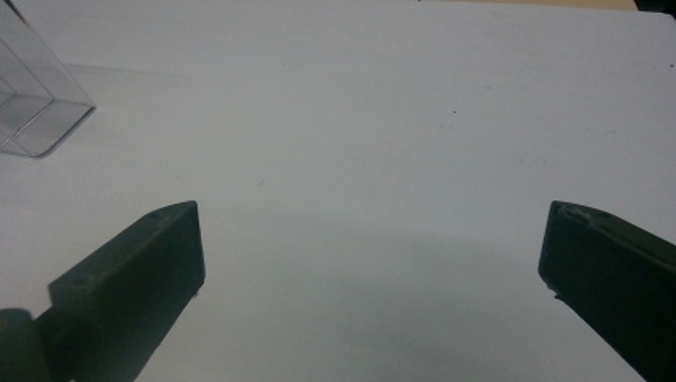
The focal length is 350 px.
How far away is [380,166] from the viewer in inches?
8.09

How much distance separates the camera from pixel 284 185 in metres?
0.204

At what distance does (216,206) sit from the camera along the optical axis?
0.200 metres

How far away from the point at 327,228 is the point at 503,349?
3.76 inches

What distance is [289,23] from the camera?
32.3 centimetres

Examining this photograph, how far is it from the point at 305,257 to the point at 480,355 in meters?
0.089

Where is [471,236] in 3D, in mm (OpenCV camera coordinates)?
(67, 23, 172)

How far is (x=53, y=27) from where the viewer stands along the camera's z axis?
1.216 ft

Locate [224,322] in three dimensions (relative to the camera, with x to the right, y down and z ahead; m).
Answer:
(-0.052, 0.060, 0.158)

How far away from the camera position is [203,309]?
0.533ft

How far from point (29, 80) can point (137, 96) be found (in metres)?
0.069

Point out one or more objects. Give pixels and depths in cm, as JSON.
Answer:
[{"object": "organiser", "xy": [32, 96], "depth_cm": 26.2}]

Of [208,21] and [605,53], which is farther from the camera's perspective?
[208,21]

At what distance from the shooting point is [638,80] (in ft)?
0.747

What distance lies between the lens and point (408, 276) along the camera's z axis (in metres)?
0.163

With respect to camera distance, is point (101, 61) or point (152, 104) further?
point (101, 61)

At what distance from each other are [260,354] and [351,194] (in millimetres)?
92

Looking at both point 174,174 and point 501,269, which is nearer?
point 501,269
